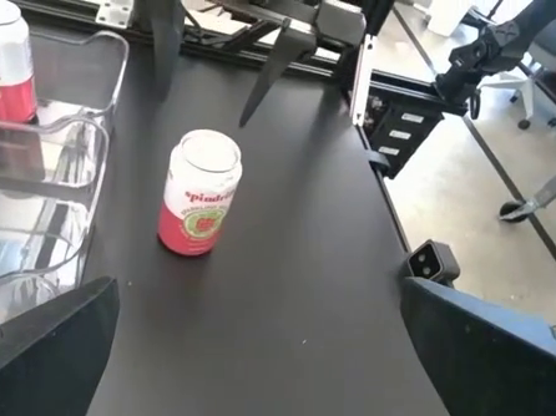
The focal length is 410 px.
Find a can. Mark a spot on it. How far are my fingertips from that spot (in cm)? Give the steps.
Where the fingertips would meet: at (265, 299), depth ≈ 11.0 cm
Can: at (197, 193), depth ≈ 35.4 cm
Ahead = object depth − fingertip depth = 35.4 − 11.0 = 24.4 cm
Right of the fingertips ≈ -3.7 cm
Down from the fingertips ≈ -5.0 cm
Distance = √(ahead² + right² + down²) = √(24.4² + (-3.7)² + (-5.0)²) = 25.2 cm
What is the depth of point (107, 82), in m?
0.576
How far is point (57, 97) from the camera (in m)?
0.532
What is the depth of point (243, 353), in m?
0.367
